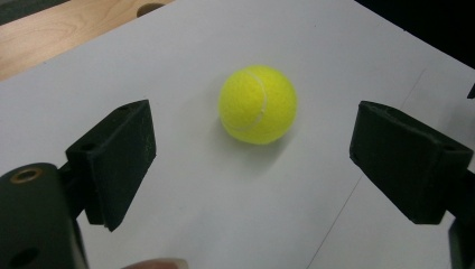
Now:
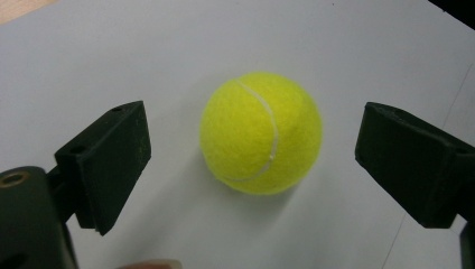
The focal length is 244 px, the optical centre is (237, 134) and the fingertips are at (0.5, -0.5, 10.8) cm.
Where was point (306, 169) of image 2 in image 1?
[287, 122]
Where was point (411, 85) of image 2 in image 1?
[374, 83]
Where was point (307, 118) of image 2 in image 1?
[284, 89]
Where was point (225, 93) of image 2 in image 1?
[235, 76]
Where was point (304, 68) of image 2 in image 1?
[291, 71]
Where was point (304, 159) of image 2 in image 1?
[283, 114]
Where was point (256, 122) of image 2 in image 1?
[253, 90]
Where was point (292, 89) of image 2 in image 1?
[276, 73]
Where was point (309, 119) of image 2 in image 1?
[286, 89]
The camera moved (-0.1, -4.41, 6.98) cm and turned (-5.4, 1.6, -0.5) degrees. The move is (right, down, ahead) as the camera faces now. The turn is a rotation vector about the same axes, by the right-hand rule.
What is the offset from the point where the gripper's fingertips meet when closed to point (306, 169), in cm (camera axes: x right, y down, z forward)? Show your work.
Match in image 1: (287, 122)
Lens distortion: small
Corrected for the turn = (287, 122) rotated by (5.4, -1.6, 0.5) degrees = (281, 99)
Parallax in y = 99 - 169 = -70 px
Pixels from centre = 99 - 134 = -35 px
Depth = (focal length * move down - pixels from centre * move ahead) / parallax = (244 * (-4.41) - (-35) * 6.98) / (-70) = (-1076.04 - (-244.3)) / (-70) = -831.74 / (-70) = 11.9 cm
Right of the camera = (x - centre x) * depth / focal length = (306 - 237) * 11.9 / 244 = 3.4 cm
Down from the camera = (y - centre y) * depth / focal length = (169 - 134) * 11.9 / 244 = 1.7 cm
Offset = (right, down, depth) - fingertips = (3.4, 1.7, 11.9) - (0.5, -0.5, 10.8) = (2.9, 2.2, 1.1) cm
Is that point where the fingertips would close? no
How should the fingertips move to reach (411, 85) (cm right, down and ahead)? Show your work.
Match in image 1: (374, 83)
Lens distortion: small
Corrected for the turn = (374, 83) rotated by (5.4, -1.6, 0.5) degrees = (369, 61)
Parallax in x = 369 - 411 = -42 px
Pixels from centre = 369 - 237 = 132 px
Depth = (focal length * move right - pixels from centre * move ahead) / parallax = (244 * (-0.1) - 132 * 6.98) / (-42) = (-24.4 - 921.36) / (-42) = -945.76 / (-42) = 22.5 cm
Right of the camera: about 16.3 cm
Down from the camera: about -4.6 cm
Offset = (right, down, depth) - fingertips = (16.3, -4.6, 22.5) - (0.5, -0.5, 10.8) = (15.8, -4.1, 11.7) cm
Is that point where the fingertips would close? no
